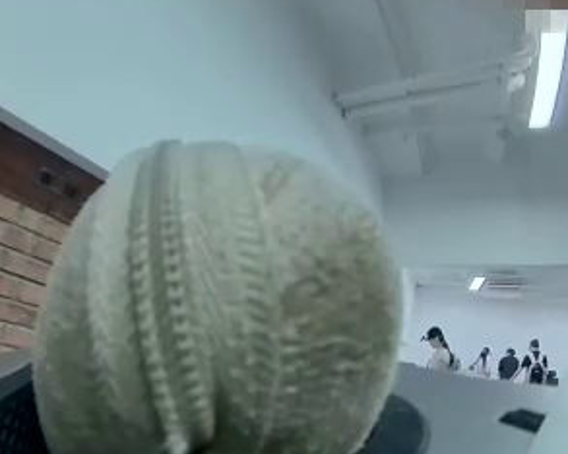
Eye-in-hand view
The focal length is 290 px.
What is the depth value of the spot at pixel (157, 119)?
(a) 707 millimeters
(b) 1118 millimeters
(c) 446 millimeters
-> a
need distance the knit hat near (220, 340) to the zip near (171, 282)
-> 15 millimeters
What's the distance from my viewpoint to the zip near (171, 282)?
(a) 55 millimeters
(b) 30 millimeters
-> a
